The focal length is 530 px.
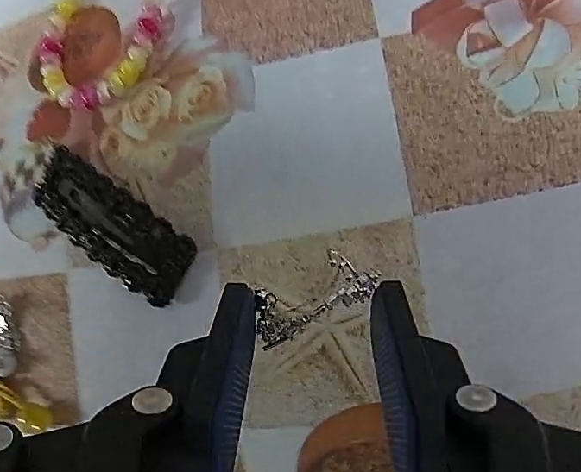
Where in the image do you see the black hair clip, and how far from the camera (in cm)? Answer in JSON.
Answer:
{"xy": [117, 226], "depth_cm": 18.4}

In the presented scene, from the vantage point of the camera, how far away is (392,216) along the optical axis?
0.17m

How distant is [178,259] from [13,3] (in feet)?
0.57

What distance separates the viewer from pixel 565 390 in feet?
0.47

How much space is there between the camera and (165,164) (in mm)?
190

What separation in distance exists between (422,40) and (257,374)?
126 mm

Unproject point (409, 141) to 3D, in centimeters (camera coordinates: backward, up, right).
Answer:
(-16.6, 3.0, 3.8)

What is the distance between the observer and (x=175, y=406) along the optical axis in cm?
7.7

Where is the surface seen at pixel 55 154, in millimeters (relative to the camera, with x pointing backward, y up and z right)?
(-202, 31, -97)

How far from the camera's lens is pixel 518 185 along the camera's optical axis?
6.10 inches

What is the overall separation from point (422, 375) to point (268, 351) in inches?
3.75

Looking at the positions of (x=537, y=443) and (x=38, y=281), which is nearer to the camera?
(x=537, y=443)

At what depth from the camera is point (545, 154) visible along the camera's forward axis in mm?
153

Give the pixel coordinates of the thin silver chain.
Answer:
(316, 312)

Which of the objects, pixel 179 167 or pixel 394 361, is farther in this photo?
pixel 179 167

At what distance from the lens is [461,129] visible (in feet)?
0.53

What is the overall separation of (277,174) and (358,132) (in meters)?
0.03

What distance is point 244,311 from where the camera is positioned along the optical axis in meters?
0.11

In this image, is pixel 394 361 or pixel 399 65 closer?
pixel 394 361
